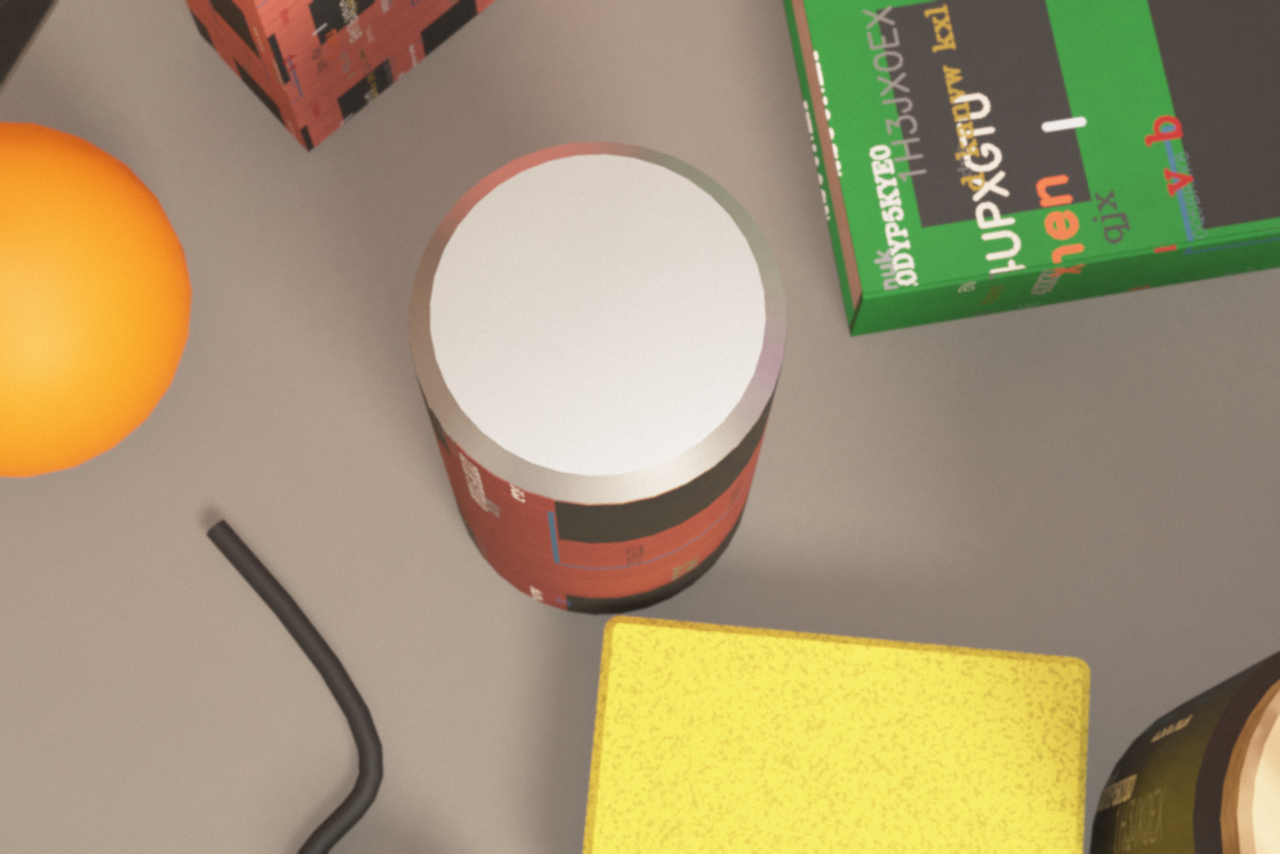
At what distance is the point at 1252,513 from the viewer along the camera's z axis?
514 millimetres

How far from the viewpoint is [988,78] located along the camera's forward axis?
0.507m

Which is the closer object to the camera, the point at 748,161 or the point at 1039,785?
the point at 1039,785

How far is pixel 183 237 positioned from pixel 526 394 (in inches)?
6.46

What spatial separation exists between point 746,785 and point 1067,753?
0.067 m

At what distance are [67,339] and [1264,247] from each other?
0.259 m

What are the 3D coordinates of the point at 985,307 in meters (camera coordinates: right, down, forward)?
(0.078, -0.027, 0.518)

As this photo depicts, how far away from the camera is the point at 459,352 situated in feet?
1.293

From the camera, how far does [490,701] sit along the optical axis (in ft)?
1.646

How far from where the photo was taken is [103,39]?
53.9 centimetres

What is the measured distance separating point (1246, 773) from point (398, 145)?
25.0 cm

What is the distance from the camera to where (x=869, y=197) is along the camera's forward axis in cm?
50.0

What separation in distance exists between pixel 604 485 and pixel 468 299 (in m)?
0.040

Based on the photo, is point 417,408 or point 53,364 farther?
point 417,408

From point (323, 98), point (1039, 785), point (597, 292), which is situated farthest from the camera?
point (323, 98)

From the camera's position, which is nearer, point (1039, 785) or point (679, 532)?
point (679, 532)

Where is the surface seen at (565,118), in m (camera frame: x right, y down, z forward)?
(-0.017, -0.072, 0.535)

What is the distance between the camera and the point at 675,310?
396mm

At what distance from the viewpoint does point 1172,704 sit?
1.650 ft

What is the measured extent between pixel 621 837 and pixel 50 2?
0.937 meters

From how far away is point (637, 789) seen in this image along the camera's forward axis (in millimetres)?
471

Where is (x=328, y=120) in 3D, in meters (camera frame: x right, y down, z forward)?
(-0.071, -0.070, 0.525)

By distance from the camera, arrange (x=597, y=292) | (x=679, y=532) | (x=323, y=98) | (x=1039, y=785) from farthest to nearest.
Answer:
(x=323, y=98) → (x=1039, y=785) → (x=679, y=532) → (x=597, y=292)
